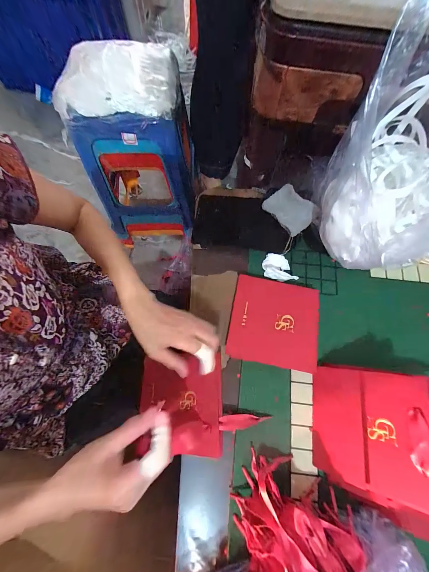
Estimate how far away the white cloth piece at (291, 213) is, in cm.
37.3
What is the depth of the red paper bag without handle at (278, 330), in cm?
37.8
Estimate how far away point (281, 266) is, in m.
0.40
